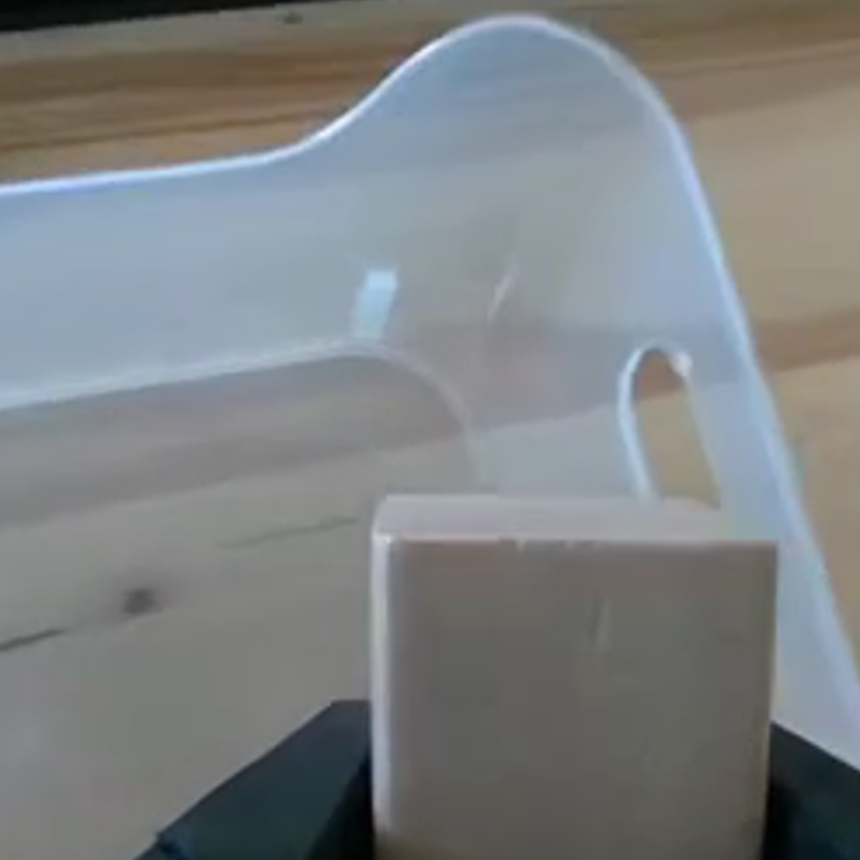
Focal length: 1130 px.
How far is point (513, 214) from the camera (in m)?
0.229
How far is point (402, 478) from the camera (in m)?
0.211
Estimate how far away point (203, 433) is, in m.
0.205
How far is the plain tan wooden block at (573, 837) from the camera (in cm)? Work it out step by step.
Real size ≈ 2.9 cm
Endpoints: (374, 837), (760, 837)
Size in the image = 760 - 374 = 386 px
Distance from the camera = focal length × real size / size in the image = 1130 × 2.9 / 386 = 8.5 cm
